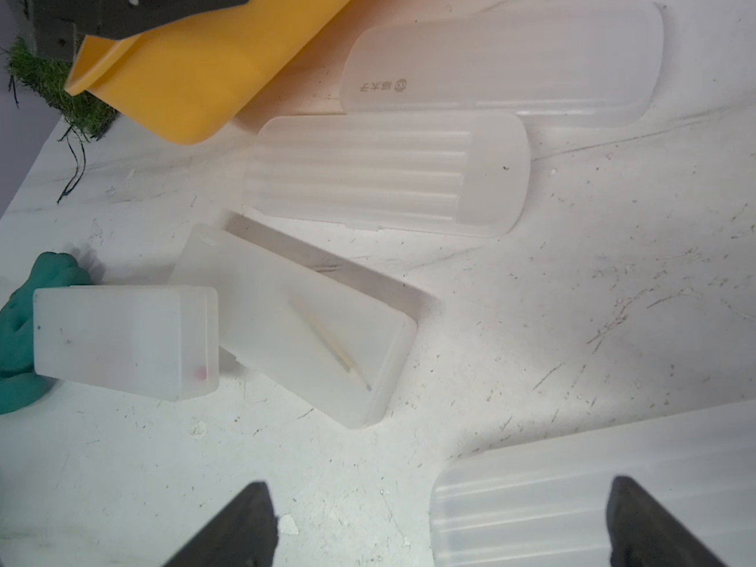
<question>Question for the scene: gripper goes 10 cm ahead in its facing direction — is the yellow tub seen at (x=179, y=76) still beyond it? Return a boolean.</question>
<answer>True</answer>
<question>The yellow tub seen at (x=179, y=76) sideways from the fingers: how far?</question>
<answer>Left by 16.4 cm.</answer>
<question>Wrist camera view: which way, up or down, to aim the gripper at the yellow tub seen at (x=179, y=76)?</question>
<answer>Up.</answer>
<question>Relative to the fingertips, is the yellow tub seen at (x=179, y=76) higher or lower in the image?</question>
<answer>Higher.</answer>
